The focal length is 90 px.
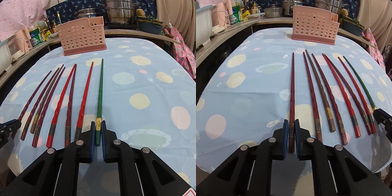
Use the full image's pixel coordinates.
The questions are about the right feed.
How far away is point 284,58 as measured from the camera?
0.218m

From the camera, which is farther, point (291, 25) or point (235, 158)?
point (291, 25)

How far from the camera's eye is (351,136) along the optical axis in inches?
4.60

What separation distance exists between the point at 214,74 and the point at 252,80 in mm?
141

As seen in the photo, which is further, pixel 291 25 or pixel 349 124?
pixel 291 25

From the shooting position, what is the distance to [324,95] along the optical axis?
156 millimetres

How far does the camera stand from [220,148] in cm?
8.9

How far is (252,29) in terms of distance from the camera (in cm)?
48.8

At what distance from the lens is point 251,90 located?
0.155 meters

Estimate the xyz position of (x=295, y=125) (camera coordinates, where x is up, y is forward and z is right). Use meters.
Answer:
(-0.033, 0.108, 0.002)

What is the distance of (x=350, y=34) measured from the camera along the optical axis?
51.4 cm

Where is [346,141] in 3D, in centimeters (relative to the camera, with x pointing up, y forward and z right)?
(-6.5, 11.1, 8.0)

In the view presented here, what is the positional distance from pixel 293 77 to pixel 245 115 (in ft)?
0.368

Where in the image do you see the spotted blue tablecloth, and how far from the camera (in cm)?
[245, 93], 15.1 cm

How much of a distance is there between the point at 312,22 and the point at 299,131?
0.348 meters

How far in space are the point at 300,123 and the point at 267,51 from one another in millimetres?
221

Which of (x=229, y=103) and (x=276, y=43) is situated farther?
(x=276, y=43)

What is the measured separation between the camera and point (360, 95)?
16.6 centimetres

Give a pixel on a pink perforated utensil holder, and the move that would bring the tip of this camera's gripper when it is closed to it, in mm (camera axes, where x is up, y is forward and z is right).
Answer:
(313, 28), offset (289, 137, 80)
